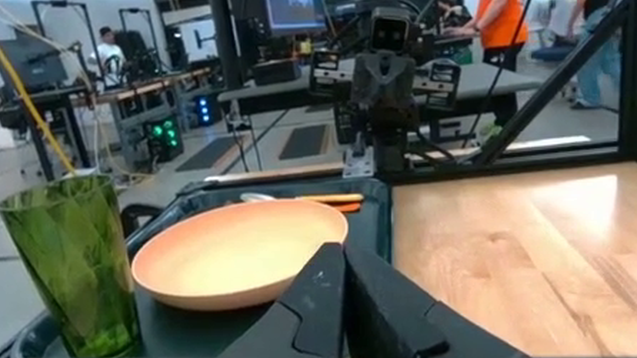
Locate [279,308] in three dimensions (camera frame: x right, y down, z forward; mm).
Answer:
(-6, 20, 71)

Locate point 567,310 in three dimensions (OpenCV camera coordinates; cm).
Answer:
(21.5, 11.4, 40.0)

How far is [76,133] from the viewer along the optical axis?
419.7 centimetres

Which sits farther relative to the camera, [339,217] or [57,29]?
[57,29]

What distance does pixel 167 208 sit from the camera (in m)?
0.765

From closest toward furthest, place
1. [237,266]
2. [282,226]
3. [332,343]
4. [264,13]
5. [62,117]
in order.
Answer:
[332,343] < [237,266] < [282,226] < [264,13] < [62,117]

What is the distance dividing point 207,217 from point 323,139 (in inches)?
141.90

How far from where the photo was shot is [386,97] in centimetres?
56.4

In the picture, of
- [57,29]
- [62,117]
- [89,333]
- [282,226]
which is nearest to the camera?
[89,333]

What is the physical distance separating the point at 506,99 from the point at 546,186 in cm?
48.6

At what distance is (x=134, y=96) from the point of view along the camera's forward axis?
14.967 ft

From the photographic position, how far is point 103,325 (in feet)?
1.347

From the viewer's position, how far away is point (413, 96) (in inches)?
23.53

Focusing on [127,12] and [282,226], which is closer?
[282,226]

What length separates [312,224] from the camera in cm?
60.7

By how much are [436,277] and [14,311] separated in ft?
8.438

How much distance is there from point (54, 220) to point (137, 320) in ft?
0.447

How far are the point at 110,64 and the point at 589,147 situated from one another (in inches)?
184.98

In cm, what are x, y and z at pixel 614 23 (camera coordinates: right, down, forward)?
(42.7, -22.4, 67.7)

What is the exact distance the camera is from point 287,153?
3.974m

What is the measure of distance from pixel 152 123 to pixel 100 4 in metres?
1.595

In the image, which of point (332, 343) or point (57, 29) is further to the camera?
point (57, 29)

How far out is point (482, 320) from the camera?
407 millimetres
